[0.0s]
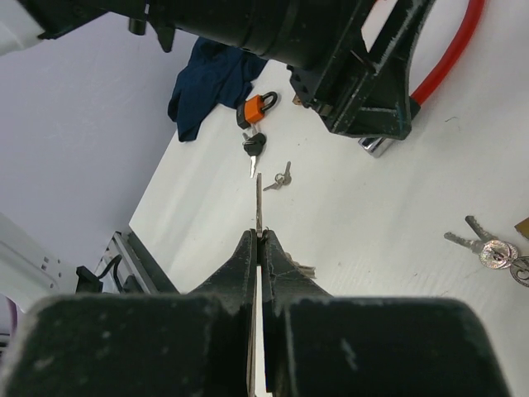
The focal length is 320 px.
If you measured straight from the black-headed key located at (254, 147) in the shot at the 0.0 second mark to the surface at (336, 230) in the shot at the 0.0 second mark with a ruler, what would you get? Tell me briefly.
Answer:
About 0.196m apart.
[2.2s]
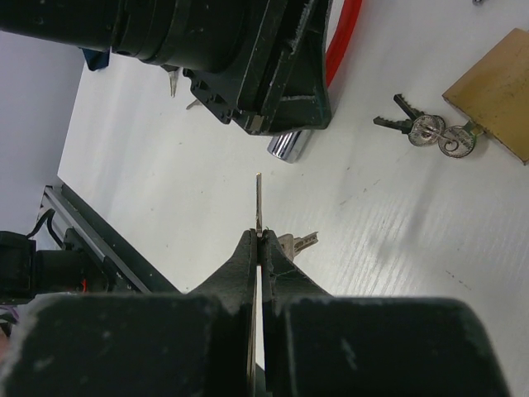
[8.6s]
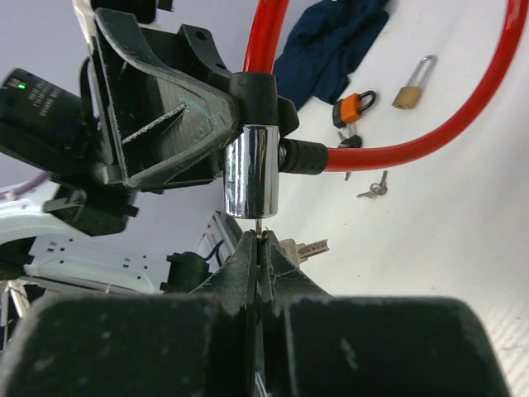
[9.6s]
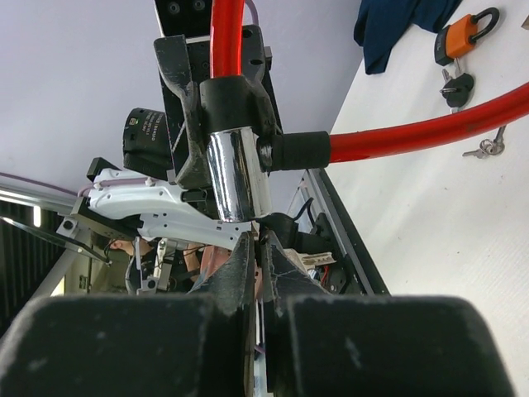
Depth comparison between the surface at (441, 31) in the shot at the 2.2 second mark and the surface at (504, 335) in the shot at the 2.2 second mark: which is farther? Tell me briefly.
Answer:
The surface at (441, 31) in the shot at the 2.2 second mark is farther.
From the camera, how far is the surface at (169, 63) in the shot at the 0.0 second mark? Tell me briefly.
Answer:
0.749m from the camera.
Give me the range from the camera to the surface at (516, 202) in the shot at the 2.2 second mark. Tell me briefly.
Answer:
The depth is 0.165m.
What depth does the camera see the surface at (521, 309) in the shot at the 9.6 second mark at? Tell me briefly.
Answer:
Estimated at 0.255m.
